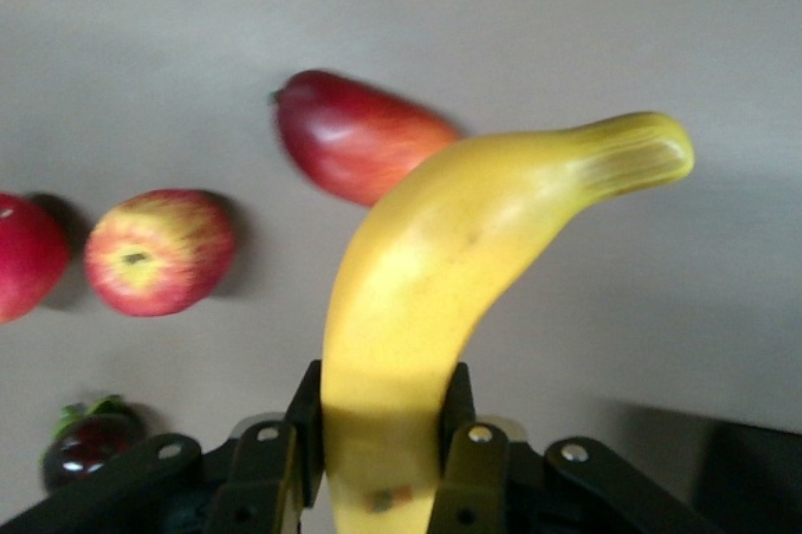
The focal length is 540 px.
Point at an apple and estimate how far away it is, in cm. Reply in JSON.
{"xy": [157, 251], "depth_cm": 28.4}
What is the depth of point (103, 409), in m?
0.362
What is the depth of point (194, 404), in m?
0.369
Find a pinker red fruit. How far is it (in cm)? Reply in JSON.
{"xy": [11, 258], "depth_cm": 30.4}
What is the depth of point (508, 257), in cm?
12.1
